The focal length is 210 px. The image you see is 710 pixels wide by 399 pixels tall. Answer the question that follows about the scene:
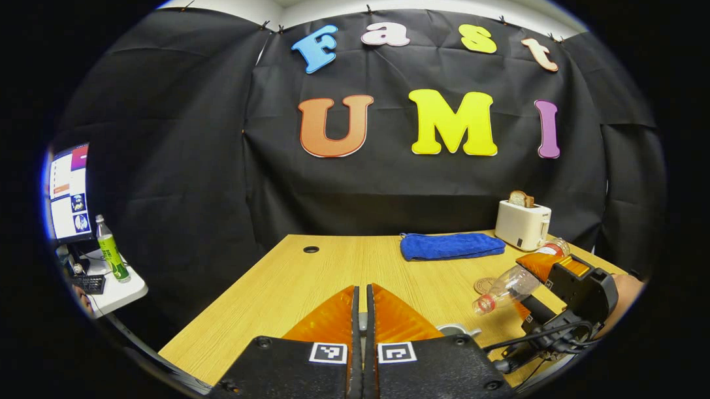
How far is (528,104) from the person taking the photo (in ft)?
1.895

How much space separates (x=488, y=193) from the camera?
0.666 meters

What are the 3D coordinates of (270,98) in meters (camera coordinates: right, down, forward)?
(-0.384, -0.508, 0.779)

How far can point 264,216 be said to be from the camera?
84.1 cm

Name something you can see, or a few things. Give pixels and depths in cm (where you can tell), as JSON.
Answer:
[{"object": "screen", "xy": [69, 194]}, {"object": "round tan coaster", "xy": [484, 285], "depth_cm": 37.3}]

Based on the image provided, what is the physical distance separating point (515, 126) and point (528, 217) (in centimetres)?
43.8

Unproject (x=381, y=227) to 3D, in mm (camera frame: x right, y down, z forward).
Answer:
(97, 119, 764)

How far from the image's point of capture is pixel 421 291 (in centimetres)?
39.4

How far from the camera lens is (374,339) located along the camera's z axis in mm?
79

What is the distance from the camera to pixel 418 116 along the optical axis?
69.1 centimetres

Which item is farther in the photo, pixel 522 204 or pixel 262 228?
pixel 262 228

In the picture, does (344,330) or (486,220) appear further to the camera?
(486,220)

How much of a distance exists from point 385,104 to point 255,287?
0.796 metres

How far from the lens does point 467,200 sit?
0.687 metres

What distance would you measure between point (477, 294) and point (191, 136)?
3.341 feet

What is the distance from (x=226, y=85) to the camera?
0.652 meters

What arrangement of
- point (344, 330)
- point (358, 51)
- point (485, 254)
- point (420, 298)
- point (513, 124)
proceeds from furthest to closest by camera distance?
point (358, 51) > point (513, 124) > point (485, 254) > point (420, 298) > point (344, 330)

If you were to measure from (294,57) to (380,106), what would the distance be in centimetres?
54.3
